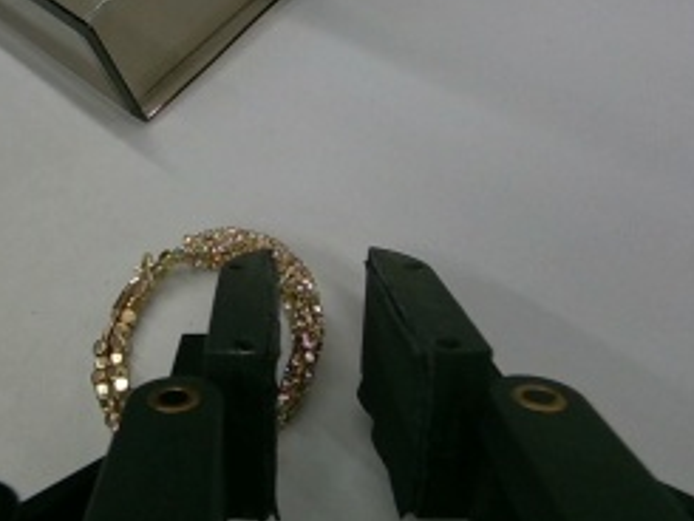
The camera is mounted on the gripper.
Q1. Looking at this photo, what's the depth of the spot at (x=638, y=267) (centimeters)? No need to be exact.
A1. 12 cm.

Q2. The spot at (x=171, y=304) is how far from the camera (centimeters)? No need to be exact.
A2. 12 cm.

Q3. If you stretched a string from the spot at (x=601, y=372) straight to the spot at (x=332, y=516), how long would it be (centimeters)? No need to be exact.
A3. 5 cm.

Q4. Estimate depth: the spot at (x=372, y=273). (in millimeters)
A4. 91 mm.

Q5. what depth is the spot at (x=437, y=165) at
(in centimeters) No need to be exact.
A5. 14 cm.

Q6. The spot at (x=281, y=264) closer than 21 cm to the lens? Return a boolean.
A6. True

